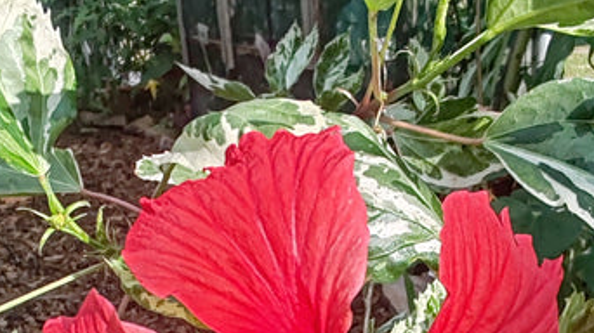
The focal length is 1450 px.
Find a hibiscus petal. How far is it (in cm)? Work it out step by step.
Pixel: (264, 248)
Opposite edges: (169, 189), (349, 300)
Apparent size = √((349 − 169)² + (300 − 189)²) = 211 px
Actual size ≈ 4.6 cm
Depth = focal length × actual size / apparent size = 1450 × 4.6 / 211 = 31.6 cm
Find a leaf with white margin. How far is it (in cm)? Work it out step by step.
Pixel: (372, 172)
Opposite edges: (191, 124), (442, 221)
Apparent size = √((442 − 191)² + (221 − 124)²) = 269 px
Actual size ≈ 6.9 cm
Depth = focal length × actual size / apparent size = 1450 × 6.9 / 269 = 37.2 cm
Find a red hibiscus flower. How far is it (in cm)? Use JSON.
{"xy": [303, 316], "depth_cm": 32.8}
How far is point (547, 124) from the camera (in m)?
0.41
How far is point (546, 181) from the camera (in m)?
0.40
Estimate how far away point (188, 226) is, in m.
0.31
